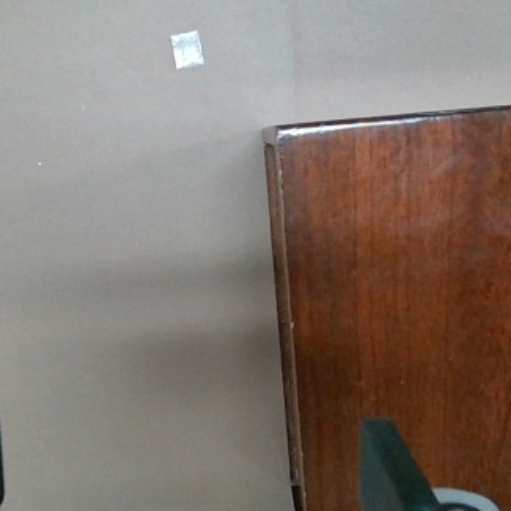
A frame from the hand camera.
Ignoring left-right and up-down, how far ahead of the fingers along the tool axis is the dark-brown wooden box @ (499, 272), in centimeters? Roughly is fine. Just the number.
18
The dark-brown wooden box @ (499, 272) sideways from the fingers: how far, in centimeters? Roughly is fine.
17 to the right
